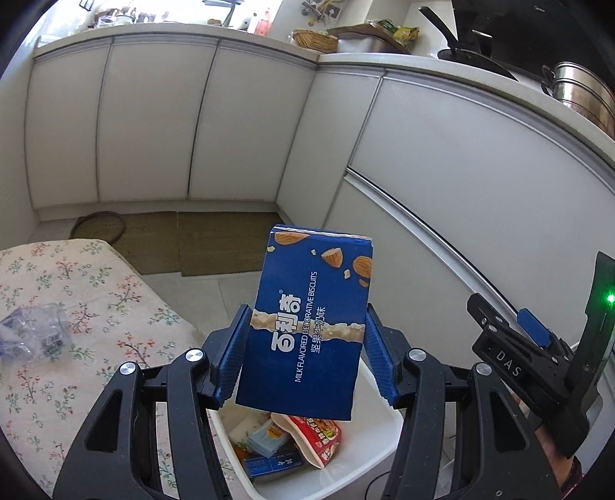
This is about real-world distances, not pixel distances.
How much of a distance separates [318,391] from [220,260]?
2.451 feet

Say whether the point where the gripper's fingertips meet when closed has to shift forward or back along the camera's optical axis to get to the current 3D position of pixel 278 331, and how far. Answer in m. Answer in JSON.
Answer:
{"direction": "back", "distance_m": 0.027}

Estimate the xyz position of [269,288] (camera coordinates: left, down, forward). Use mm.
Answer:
(18, 17, 110)

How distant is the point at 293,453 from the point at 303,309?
396 mm

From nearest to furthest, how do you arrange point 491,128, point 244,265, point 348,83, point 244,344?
point 244,344, point 491,128, point 348,83, point 244,265

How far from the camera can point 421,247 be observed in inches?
18.25

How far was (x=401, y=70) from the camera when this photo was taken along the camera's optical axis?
0.44 meters

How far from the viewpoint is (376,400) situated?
0.922ft

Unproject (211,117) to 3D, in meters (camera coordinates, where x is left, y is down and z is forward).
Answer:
(0.342, -0.478, 0.703)

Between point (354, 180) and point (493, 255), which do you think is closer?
point (493, 255)

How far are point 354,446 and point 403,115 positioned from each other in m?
0.70

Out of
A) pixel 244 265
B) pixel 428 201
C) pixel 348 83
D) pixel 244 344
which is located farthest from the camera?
pixel 244 265

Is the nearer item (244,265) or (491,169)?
(491,169)

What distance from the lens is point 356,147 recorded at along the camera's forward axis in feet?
2.01

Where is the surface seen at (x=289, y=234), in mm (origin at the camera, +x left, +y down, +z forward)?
(9, -9, 119)

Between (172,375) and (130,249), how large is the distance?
32.26 inches

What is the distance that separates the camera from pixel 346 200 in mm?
665

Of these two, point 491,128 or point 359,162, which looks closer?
point 491,128

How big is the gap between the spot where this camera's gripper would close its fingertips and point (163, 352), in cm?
22.4

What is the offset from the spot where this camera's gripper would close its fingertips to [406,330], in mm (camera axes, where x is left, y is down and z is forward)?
(-232, 151, 371)

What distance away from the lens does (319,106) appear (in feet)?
2.43

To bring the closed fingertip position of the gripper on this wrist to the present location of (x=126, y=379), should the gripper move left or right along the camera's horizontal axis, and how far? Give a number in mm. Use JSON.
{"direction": "left", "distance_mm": 60}

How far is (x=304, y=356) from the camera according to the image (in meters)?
0.10

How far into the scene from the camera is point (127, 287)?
29.0 centimetres

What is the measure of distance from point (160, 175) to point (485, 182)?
984 mm

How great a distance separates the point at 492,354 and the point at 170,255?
835mm

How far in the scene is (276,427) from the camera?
35.0cm
